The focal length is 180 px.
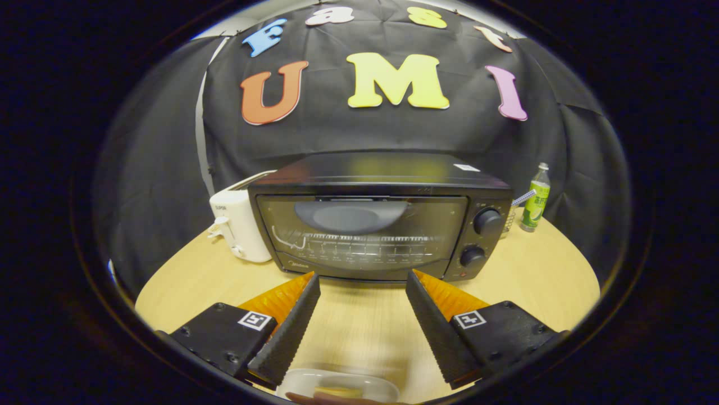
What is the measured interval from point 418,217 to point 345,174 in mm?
101

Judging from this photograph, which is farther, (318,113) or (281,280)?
(318,113)

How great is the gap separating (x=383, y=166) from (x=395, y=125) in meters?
0.377

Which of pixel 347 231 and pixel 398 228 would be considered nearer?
pixel 347 231

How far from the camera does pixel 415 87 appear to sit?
47.8cm

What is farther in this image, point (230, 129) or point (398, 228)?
point (230, 129)

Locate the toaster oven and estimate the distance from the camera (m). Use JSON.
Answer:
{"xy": [382, 217], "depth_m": 0.171}

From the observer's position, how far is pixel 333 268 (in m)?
0.250

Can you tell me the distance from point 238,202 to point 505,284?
484 millimetres

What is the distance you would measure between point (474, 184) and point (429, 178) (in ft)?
0.166

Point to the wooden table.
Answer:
(561, 275)

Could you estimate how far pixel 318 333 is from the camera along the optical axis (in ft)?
0.611

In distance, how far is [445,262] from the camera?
21.7 centimetres

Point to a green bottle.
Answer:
[536, 199]

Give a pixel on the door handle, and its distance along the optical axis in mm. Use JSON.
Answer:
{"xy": [351, 215], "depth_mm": 175}

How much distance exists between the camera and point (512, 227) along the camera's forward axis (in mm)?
374

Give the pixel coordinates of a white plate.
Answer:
(342, 381)

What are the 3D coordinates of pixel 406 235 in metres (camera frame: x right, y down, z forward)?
(0.049, 0.033, 0.204)

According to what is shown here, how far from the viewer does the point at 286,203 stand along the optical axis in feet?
0.662

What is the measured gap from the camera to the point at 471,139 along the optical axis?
19.88 inches

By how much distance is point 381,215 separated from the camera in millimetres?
172

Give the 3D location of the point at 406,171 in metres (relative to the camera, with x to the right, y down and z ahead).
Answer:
(0.052, -0.054, 0.217)
